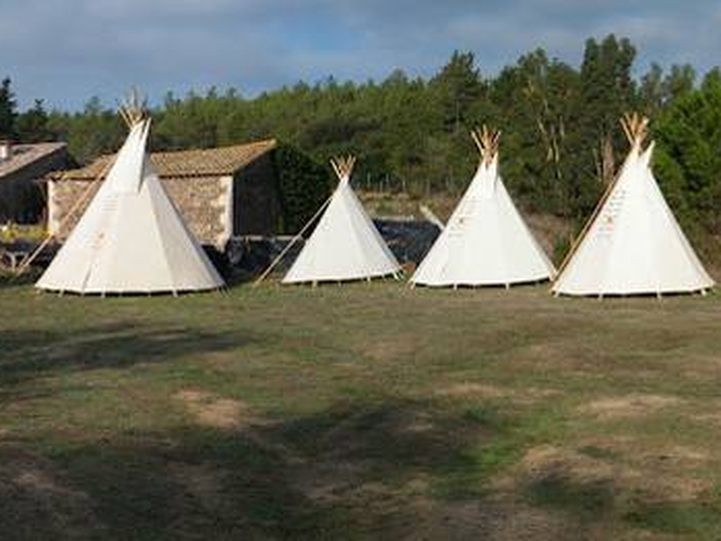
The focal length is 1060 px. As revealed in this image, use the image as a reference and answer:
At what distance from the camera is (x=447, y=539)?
15.4 ft

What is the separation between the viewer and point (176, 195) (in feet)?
91.8

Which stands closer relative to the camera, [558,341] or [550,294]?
[558,341]

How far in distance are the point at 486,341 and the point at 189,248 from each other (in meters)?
7.58

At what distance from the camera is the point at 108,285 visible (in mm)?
16598

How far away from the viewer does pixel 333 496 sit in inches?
216

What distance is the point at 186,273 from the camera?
1705 cm

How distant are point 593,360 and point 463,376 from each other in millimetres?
1421

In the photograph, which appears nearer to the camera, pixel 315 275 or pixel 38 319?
pixel 38 319

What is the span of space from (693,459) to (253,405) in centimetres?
329

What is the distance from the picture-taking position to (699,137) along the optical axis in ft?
69.0

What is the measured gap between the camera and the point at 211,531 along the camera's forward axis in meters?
4.83

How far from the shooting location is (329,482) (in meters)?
5.77

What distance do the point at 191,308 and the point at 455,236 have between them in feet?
17.4

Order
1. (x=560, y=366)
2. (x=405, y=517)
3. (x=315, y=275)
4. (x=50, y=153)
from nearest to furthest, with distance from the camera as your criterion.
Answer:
1. (x=405, y=517)
2. (x=560, y=366)
3. (x=315, y=275)
4. (x=50, y=153)

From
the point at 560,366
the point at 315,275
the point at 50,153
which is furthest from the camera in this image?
the point at 50,153

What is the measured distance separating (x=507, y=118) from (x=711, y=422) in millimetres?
32976

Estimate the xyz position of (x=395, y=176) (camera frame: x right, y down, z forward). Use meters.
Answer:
(1.43, -3.83, 43.33)

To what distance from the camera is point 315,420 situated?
7364 millimetres

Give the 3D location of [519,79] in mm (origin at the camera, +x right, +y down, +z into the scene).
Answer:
(6299, -7564, 42048)

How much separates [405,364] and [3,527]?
17.6ft

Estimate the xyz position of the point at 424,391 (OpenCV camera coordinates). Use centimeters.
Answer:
(51, 95, 840)

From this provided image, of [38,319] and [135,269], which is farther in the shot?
[135,269]
